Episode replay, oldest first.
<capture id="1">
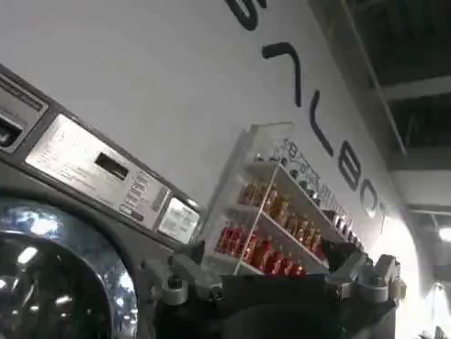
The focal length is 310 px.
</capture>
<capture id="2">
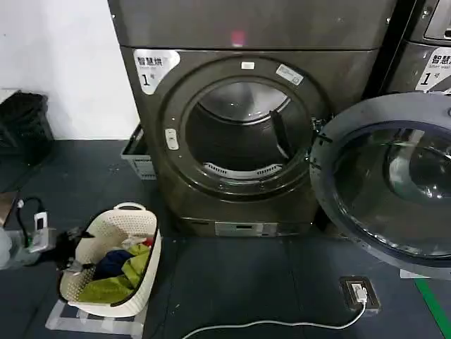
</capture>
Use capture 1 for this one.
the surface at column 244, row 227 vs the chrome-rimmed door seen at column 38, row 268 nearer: the chrome-rimmed door seen at column 38, row 268
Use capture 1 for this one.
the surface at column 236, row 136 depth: 7 feet
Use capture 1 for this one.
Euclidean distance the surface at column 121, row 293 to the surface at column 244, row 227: 4 feet
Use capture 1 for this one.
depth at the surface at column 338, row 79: 11 feet
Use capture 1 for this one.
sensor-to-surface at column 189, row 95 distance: 6 feet
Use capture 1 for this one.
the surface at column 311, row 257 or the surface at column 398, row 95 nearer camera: the surface at column 311, row 257
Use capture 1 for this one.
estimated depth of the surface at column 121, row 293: 2 feet
